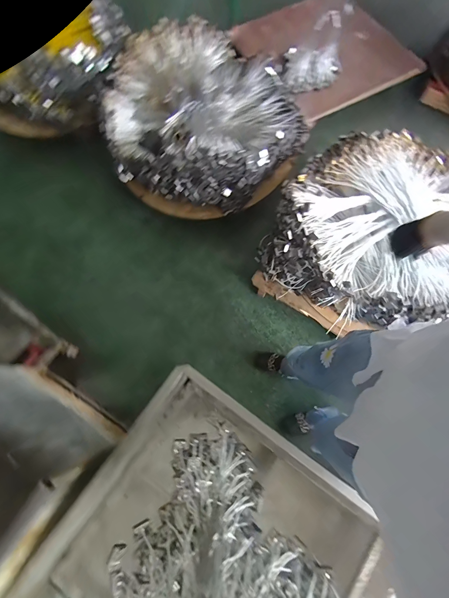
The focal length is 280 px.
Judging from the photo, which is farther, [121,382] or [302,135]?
[302,135]

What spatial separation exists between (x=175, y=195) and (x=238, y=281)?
1.807 ft

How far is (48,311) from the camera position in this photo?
143.9 cm

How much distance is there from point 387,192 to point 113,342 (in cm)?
147.9

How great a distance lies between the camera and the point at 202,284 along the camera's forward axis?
4.972 ft

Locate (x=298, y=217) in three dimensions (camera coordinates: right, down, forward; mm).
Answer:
(293, -320, 1099)

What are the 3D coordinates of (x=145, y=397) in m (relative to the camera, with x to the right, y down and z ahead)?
(-0.383, 0.479, 1.348)

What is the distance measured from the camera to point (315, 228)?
1.147 metres

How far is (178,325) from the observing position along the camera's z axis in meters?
1.507

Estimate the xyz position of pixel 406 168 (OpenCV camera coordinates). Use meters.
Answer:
(0.816, -0.588, 1.251)

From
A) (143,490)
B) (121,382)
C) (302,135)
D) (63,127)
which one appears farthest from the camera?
(63,127)

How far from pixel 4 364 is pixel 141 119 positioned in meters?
1.268

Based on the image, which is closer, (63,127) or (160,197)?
(160,197)

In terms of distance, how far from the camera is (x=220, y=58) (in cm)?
152.0

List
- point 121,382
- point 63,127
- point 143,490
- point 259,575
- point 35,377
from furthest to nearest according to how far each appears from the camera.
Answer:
1. point 63,127
2. point 121,382
3. point 35,377
4. point 143,490
5. point 259,575

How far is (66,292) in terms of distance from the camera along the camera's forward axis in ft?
4.993

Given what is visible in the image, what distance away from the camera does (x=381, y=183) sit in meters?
1.226

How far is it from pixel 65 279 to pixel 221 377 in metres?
1.037

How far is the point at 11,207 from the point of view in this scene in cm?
167.0

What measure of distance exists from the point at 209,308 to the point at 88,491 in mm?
910

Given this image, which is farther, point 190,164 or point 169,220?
point 169,220

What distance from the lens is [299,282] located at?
1223 millimetres

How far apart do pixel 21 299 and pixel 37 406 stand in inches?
31.76
